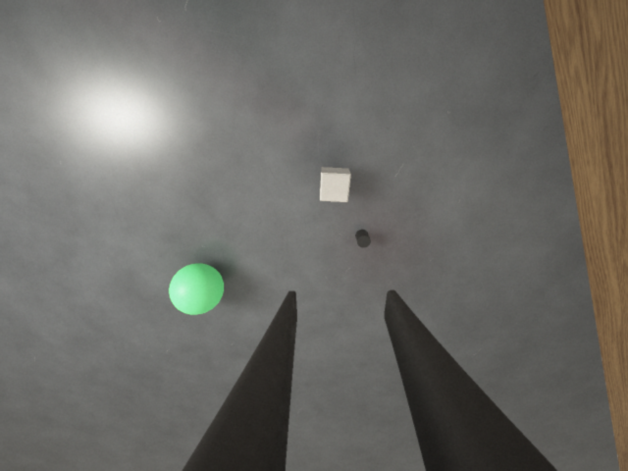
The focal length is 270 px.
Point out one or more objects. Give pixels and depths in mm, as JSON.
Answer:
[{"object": "block", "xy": [335, 184], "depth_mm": 255}, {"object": "cap", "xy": [362, 238], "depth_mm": 290}, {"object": "ball", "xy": [196, 288], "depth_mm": 283}]

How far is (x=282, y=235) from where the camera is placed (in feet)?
1.01

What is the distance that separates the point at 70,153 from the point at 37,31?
0.10 m

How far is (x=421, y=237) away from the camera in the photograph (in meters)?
0.31

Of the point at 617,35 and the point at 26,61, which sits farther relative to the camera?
the point at 617,35

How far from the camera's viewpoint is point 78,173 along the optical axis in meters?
0.28

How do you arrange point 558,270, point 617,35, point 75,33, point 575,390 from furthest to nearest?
point 617,35, point 575,390, point 558,270, point 75,33

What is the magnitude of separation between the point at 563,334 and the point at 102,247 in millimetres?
597

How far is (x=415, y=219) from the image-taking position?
11.70 inches

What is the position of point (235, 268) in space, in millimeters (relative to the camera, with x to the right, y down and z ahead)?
(-96, 40, 330)

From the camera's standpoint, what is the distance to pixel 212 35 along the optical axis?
22.9 cm

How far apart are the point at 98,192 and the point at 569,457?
2.784 ft

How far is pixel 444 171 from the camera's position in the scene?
0.898 ft

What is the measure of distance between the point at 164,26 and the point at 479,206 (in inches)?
13.33

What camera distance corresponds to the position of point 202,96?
249 mm

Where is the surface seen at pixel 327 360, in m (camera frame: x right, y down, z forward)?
(0.019, 0.182, 0.396)

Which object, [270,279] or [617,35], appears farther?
[617,35]

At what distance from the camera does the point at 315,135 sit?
26.2 cm
